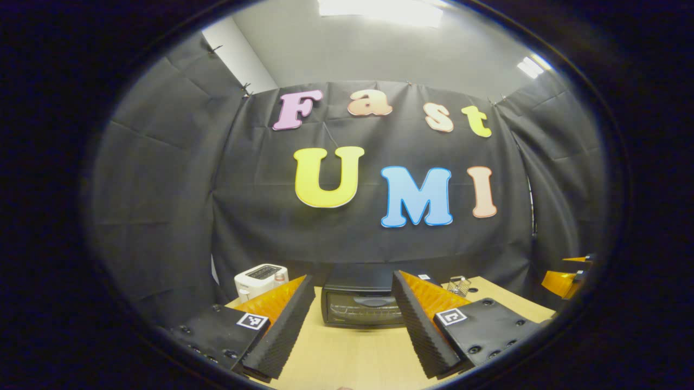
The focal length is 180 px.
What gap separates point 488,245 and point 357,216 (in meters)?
0.77

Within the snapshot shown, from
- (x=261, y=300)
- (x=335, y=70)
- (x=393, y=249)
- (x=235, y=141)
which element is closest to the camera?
(x=261, y=300)

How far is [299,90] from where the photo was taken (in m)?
1.03

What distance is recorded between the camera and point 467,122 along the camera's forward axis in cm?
85.8

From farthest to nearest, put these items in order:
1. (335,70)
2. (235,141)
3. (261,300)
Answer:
(335,70) > (235,141) > (261,300)

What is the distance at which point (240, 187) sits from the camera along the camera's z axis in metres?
0.82

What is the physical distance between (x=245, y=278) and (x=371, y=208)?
625 millimetres

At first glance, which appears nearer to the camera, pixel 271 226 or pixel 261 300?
pixel 261 300

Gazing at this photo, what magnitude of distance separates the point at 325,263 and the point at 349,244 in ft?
0.53

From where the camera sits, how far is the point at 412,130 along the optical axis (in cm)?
86.5

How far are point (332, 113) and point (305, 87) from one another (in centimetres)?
44.8

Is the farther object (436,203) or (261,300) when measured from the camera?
(436,203)

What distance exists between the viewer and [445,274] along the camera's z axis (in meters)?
0.69

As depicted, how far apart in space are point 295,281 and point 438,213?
0.79 meters

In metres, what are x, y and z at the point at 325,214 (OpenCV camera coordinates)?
(-0.103, 0.088, 0.797)

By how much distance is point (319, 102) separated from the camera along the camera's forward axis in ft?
3.23

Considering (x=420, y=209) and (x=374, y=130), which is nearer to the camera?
(x=420, y=209)

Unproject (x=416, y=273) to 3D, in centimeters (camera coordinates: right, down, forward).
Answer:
(23.6, 29.3, 50.9)

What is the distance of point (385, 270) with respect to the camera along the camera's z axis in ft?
1.89

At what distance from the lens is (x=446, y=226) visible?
0.74 metres

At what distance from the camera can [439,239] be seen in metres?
0.73

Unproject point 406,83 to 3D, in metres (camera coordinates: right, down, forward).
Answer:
(0.455, -1.005, 0.997)

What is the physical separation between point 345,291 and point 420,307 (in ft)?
1.34
